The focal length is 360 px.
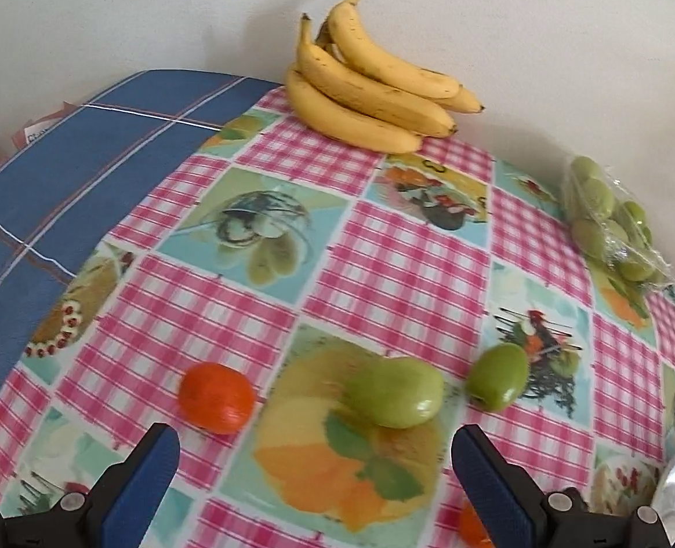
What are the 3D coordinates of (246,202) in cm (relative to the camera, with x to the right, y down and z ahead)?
(-7.4, -6.1, 28.6)

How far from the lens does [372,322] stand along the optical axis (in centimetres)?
23.5

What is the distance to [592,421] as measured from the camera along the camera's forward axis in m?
0.213

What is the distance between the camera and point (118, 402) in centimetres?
17.2

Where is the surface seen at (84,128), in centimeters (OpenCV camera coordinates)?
(-31.9, -20.7, 35.2)

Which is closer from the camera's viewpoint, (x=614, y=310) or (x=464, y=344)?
(x=464, y=344)

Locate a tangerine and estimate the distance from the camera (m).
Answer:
(217, 398), 0.155 m

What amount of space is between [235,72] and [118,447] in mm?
512

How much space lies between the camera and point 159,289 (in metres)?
0.223

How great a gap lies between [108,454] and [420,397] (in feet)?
0.585

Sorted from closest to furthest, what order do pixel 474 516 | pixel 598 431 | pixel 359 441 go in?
pixel 474 516
pixel 359 441
pixel 598 431

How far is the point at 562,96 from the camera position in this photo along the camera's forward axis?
33.0 centimetres

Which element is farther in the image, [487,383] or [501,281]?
[501,281]

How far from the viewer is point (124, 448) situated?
15.6cm

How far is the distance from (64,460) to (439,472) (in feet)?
0.743

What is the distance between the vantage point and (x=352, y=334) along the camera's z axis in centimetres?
22.6

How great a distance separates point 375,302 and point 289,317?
61 mm

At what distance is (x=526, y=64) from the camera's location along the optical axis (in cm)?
32.4

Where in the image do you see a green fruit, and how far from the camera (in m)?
(396,393), 0.173 m
